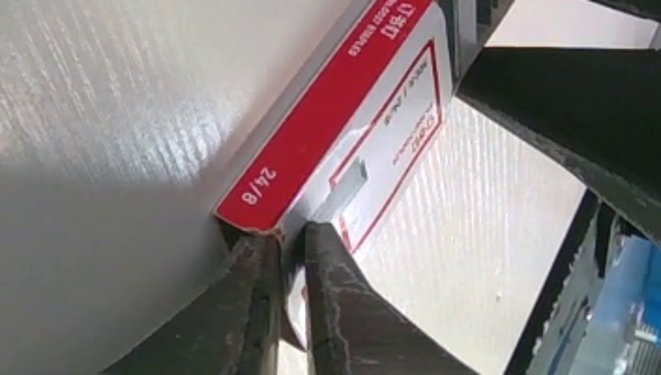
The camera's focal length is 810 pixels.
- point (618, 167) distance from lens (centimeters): 17.8
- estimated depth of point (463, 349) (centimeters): 31.6
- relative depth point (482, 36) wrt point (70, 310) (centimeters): 9.1
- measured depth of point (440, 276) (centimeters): 26.5
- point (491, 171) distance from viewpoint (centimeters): 28.7
